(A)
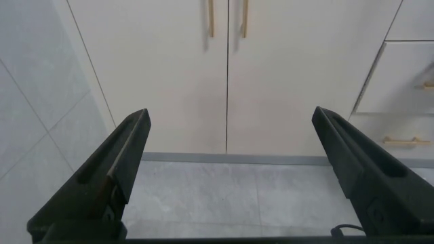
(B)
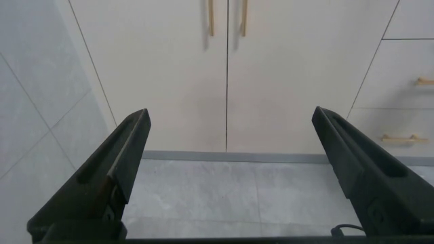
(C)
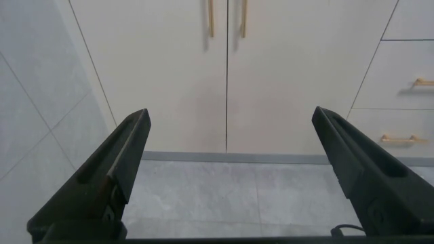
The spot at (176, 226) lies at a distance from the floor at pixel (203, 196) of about 14.9 centimeters.
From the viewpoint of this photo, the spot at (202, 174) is 94.7 centimeters away.
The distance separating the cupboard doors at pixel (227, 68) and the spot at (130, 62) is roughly 29.0 centimeters.
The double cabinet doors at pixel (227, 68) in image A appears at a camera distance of 64.8 centimeters.
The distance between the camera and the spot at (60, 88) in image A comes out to 59.5 centimeters.
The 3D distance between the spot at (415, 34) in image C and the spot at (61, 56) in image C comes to 93.9 centimeters.
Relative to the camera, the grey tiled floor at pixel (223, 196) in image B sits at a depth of 87.8 centimeters.
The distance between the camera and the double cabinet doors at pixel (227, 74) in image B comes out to 67.2 centimeters.
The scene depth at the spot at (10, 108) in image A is 46.3 centimeters.
